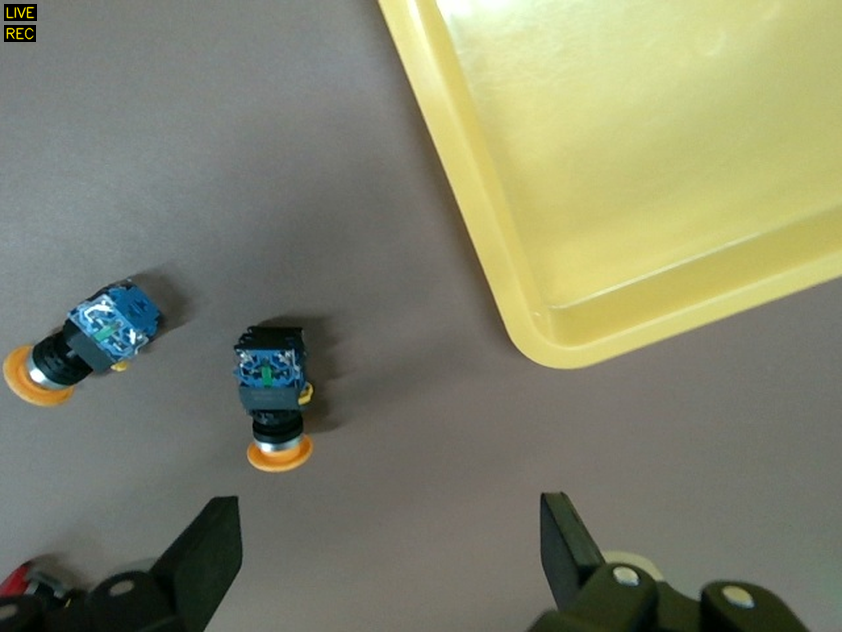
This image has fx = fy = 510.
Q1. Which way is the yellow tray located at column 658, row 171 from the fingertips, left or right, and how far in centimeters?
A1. right by 13.3 cm

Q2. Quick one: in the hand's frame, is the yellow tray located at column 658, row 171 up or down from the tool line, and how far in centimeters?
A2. up by 12.3 cm

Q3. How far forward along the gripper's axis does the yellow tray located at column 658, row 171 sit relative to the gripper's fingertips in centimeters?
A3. 11.1 cm

